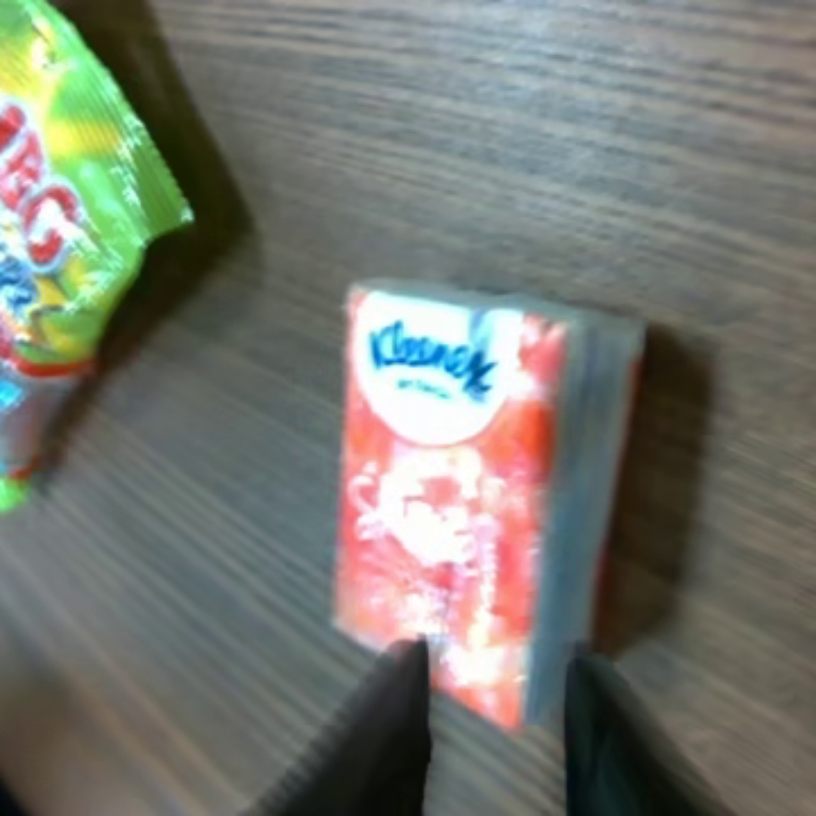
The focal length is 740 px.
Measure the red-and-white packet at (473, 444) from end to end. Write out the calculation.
Actual span ≈ 6.1 cm
Edges: (435, 651), (500, 298)
Apparent span = sqrt((500 - 435)^2 + (651 - 298)^2) = 359 px
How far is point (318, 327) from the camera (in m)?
0.18
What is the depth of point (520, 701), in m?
0.12
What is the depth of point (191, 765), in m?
0.25
